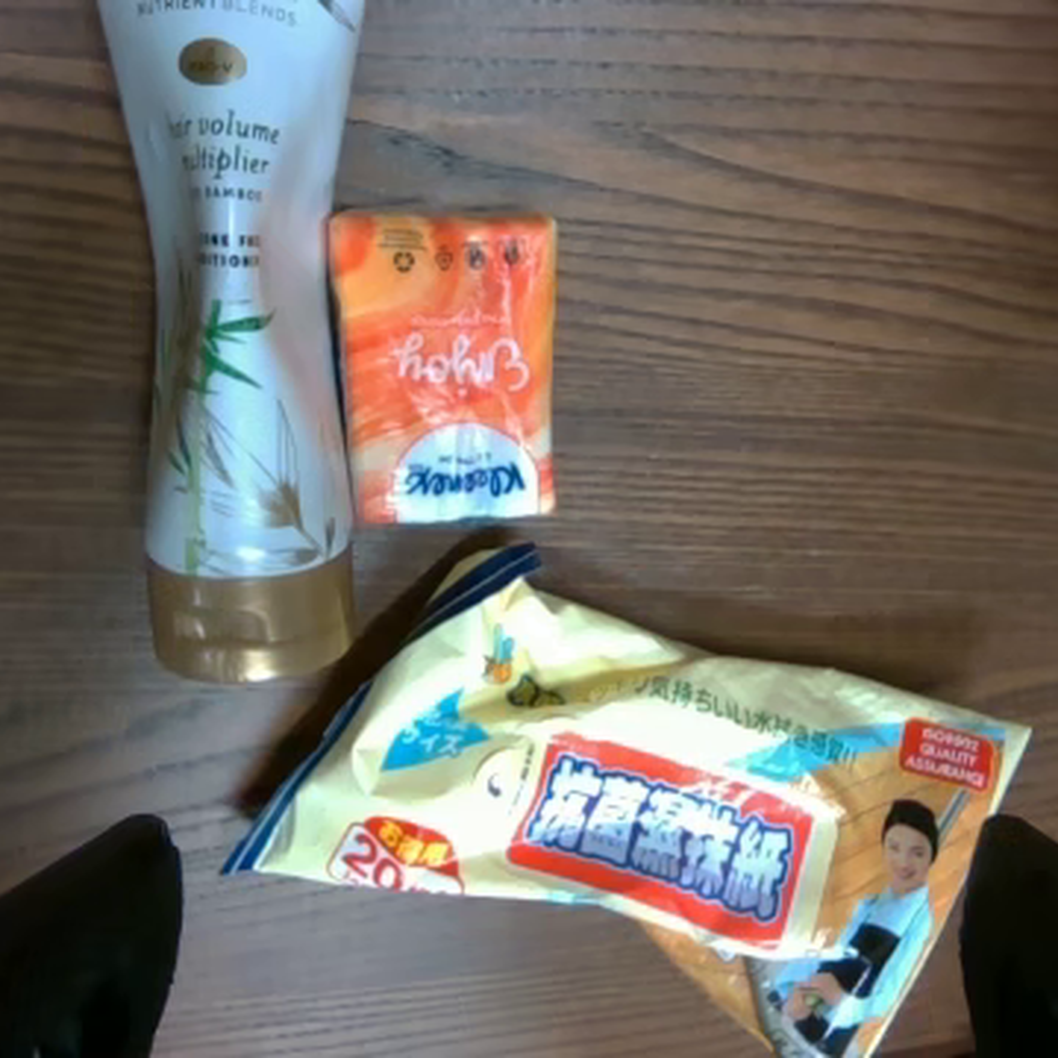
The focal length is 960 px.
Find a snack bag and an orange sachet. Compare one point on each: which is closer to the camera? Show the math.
Snack bag: at (568, 762), depth ≈ 27.1 cm
Orange sachet: at (445, 280), depth ≈ 21.6 cm
Compare the depths: 21.6 < 27.1
Answer: orange sachet
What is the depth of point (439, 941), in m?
0.333
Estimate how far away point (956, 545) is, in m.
0.316
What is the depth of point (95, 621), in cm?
25.9
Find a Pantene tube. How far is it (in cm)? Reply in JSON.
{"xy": [230, 63], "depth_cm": 17.4}
